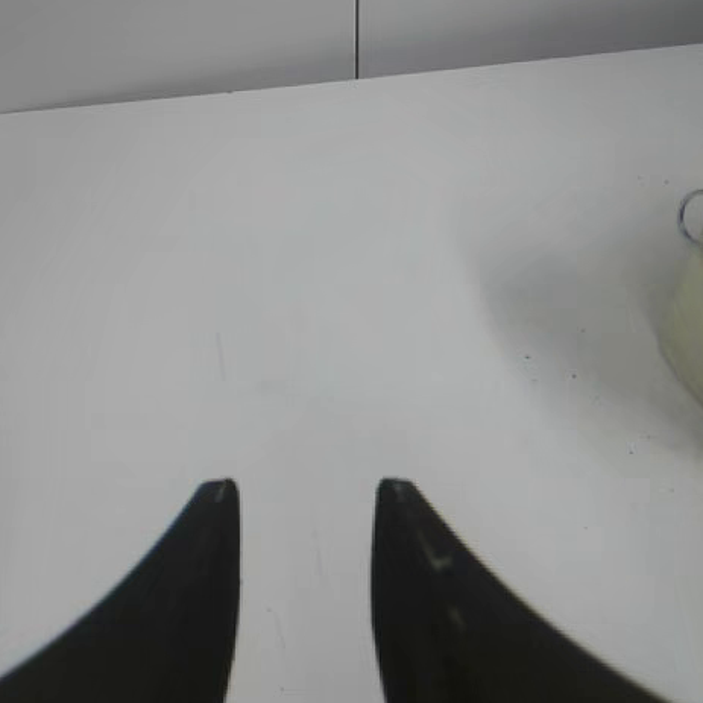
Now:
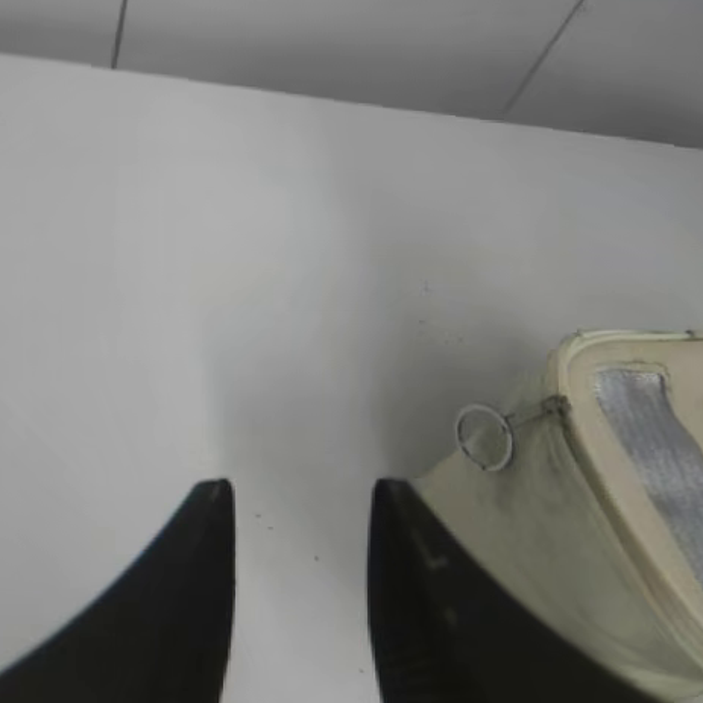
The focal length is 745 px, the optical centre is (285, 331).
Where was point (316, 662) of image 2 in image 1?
[585, 449]
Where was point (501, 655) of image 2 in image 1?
on the gripper
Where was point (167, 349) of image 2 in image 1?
[426, 250]
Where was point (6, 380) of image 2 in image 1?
[310, 280]
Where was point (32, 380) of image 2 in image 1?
[327, 279]
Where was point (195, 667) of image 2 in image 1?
on the gripper
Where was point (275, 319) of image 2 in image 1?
[516, 220]
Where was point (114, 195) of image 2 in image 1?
[371, 157]
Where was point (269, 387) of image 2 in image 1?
[517, 267]
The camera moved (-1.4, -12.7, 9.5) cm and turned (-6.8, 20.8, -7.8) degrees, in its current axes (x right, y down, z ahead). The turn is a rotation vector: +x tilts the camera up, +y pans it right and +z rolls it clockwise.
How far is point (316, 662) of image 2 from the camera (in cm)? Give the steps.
Match in image 1: (585, 449)
Lens distortion: small
Corrected for the turn = (585, 449) rotated by (6.8, -20.8, 7.8) degrees = (287, 373)
Shift in y = 373 - 662 = -289 px
Pixels from centre = 373 - 331 = 42 px
Depth = (focal length * move down - pixels from centre * move ahead) / shift = (745 * (-12.7) - 42 * 9.5) / (-289) = (-9461.5 - 399) / (-289) = -9860.5 / (-289) = 34.1 cm
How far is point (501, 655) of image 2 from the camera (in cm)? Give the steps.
Match in image 1: it moves with the camera, so can't triangulate
Depth ~ 7.2 cm
